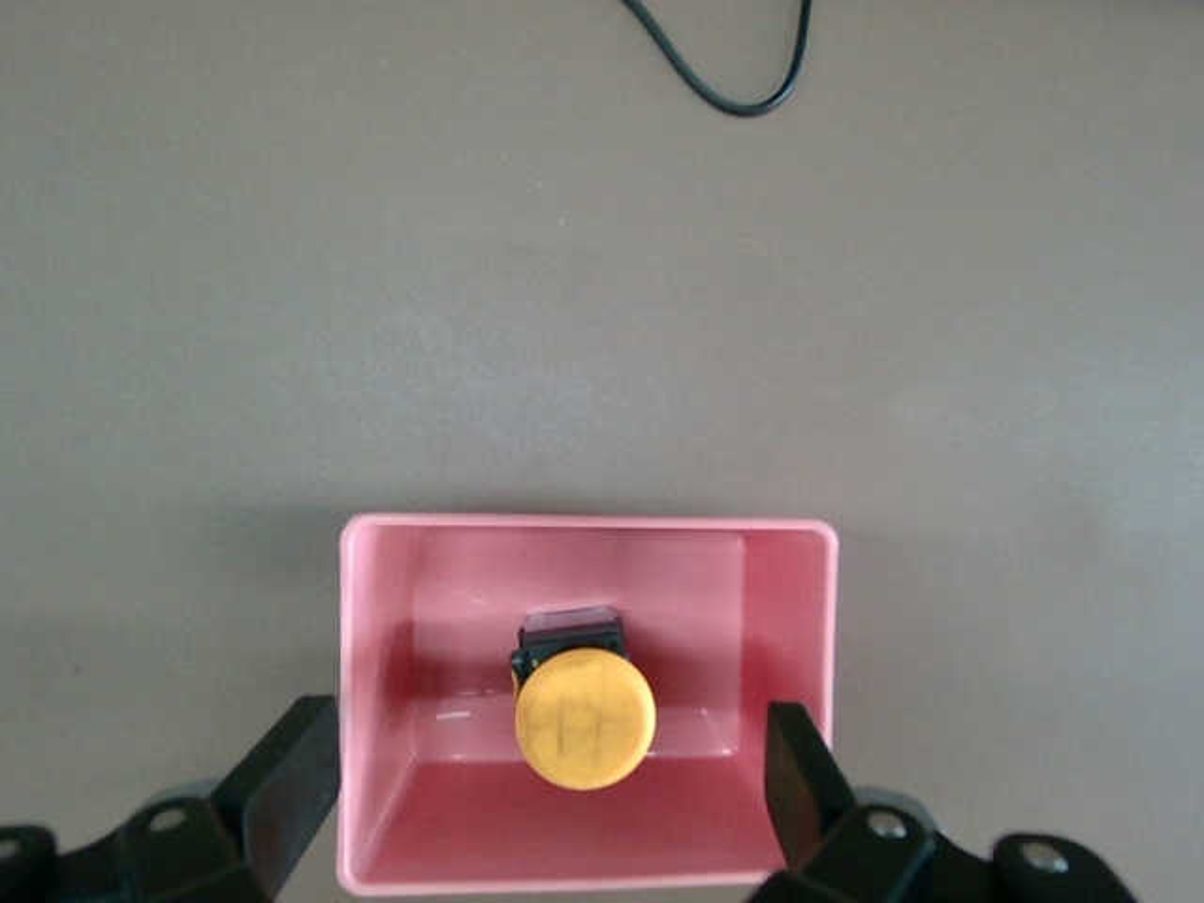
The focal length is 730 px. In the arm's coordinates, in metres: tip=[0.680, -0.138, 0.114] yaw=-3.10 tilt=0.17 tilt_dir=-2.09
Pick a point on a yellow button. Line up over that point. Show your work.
Yellow button: pixel (587, 706)
Spot straight below the gripper: (554, 678)
Offset right in the image ≈ 0.009 m
Offset up in the image ≈ -0.007 m
Image right, in the arm's axes = (cos(yaw), sin(yaw)) = (cos(-3.10), sin(-3.10)) = (-0.999, -0.042)
Image up, in the arm's axes = (-sin(yaw), cos(yaw)) = (0.042, -0.999)
Move = offset right × image right + offset up × image up = 0.009 × (-0.999, -0.042) + (-0.007) × (0.042, -0.999) = (-0.009, 0.007) m
Goal = tip + move = (0.680, -0.138) + (-0.009, 0.007) = (0.671, -0.131) m
Distance to move = √((-0.009)² + 0.007²) = 0.011 m
Lined up before the move (within 0.02 m)? 0.011 < 0.02, so yes
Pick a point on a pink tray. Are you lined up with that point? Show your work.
Pink tray: pixel (725, 602)
Spot straight below the gripper: (554, 678)
Offset right in the image ≈ 0.069 m
Offset up in the image ≈ 0.004 m
Image right, in the arm's axes = (cos(yaw), sin(yaw)) = (cos(-3.10), sin(-3.10)) = (-0.999, -0.042)
Image up, in the arm's axes = (-sin(yaw), cos(yaw)) = (0.042, -0.999)
Move = offset right × image right + offset up × image up = 0.069 × (-0.999, -0.042) + 0.004 × (0.042, -0.999) = (-0.069, -0.007) m
Goal = tip + move = (0.680, -0.138) + (-0.069, -0.007) = (0.611, -0.145) m
Distance to move = √((-0.069)² + (-0.007)²) = 0.069 m
Lined up (within 0.02 m)? 0.069 ≥ 0.02, so no
